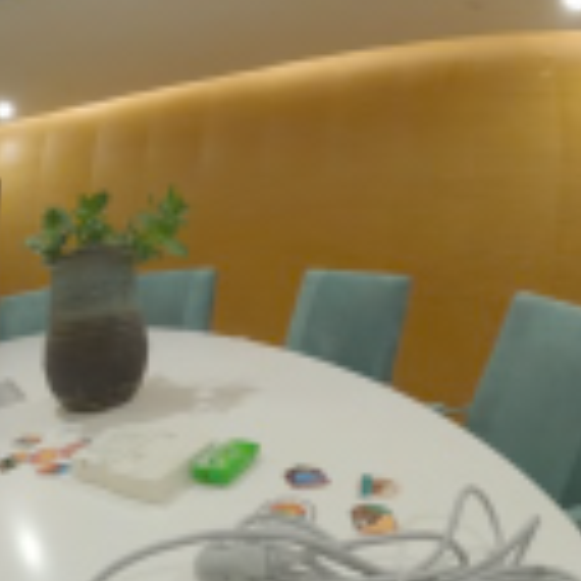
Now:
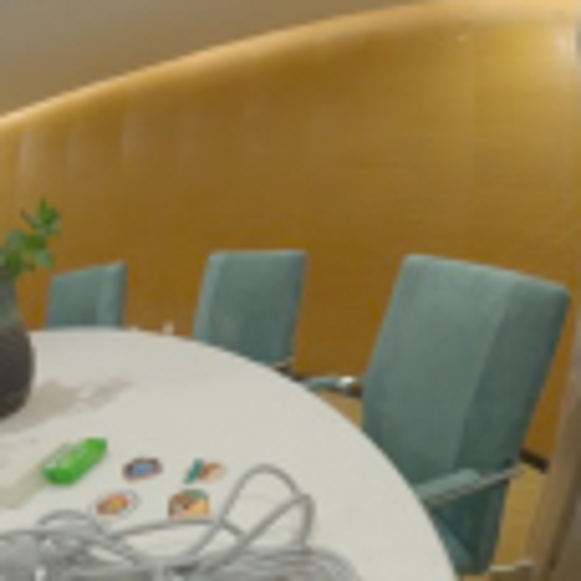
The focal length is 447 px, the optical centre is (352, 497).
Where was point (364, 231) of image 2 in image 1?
[447, 261]
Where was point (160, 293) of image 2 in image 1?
[236, 304]
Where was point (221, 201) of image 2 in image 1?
[304, 218]
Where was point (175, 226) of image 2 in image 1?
[256, 239]
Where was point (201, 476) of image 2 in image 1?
[374, 491]
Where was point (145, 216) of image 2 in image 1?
[224, 226]
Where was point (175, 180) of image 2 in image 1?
[257, 193]
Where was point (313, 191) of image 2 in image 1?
[397, 216]
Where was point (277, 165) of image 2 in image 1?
[362, 187]
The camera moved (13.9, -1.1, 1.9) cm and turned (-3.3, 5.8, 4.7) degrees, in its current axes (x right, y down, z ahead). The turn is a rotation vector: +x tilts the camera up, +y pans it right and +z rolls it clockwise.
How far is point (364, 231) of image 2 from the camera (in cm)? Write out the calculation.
In image 1: (447, 261)
Lens distortion: too large to triangulate
Depth by eye ≈ 227.2 cm
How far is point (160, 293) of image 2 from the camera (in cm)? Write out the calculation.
In image 1: (236, 304)
Lens distortion: too large to triangulate
Depth by eye ≈ 289.6 cm
